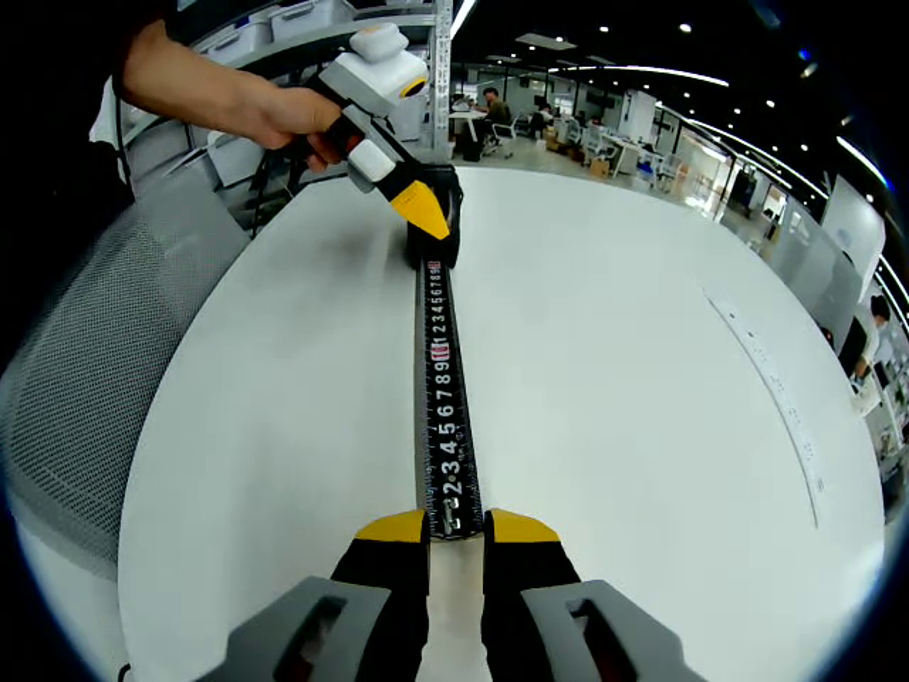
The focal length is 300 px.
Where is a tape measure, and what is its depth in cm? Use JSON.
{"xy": [443, 418], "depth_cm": 13.9}
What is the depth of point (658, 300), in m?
0.237
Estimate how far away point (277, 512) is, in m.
0.120
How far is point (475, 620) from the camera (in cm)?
9.5
